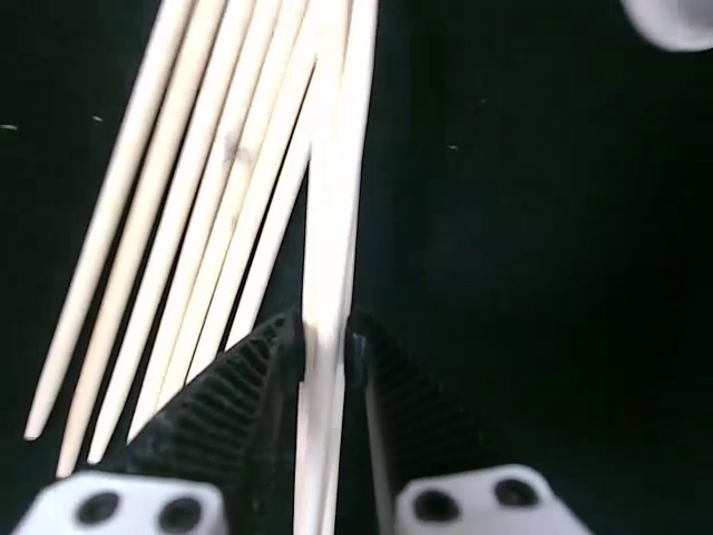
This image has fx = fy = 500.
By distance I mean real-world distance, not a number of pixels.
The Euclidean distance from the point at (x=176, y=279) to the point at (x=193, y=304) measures 9 mm.
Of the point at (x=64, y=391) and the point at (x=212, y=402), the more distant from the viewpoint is the point at (x=64, y=391).
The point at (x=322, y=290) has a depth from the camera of 136 mm.
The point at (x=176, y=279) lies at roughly 150 mm from the camera.
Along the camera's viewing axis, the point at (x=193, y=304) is 152 mm out.
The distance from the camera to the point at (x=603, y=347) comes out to 160 mm.
